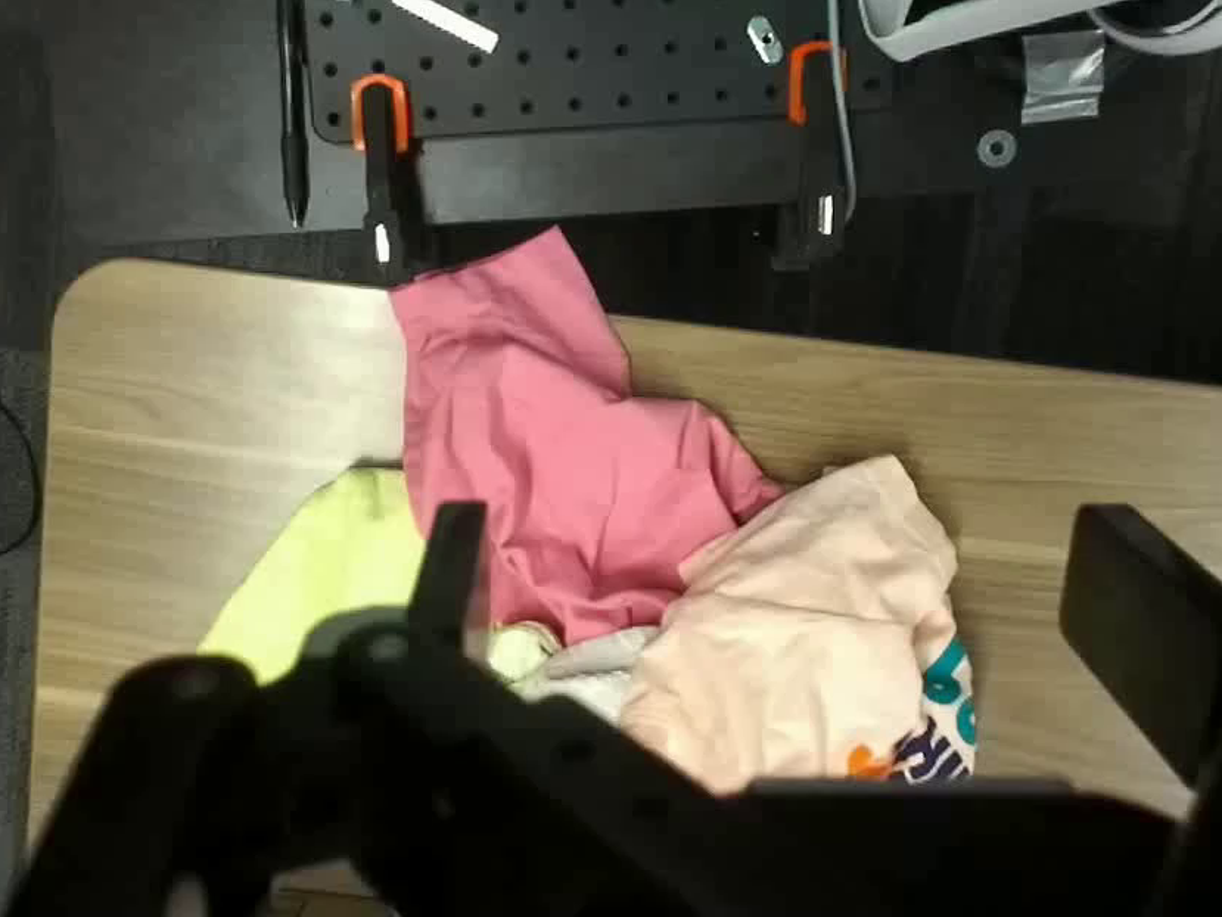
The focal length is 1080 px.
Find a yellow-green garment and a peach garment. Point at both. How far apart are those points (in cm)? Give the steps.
Yellow-green garment: at (341, 560), depth ~ 63.0 cm
Peach garment: at (780, 686), depth ~ 57.5 cm
Difference across the image ~ 25.2 cm
Depth difference = 63.0 - 57.5 = 5.5 cm
Distance = sqrt(difference across the image**2 + depth difference**2) = sqrt(25.2**2 + 5.5**2) = 25.8 cm
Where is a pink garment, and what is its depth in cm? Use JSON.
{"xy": [615, 476], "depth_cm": 62.0}
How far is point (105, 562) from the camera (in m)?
0.671
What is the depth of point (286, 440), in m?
0.655
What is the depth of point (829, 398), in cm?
63.8
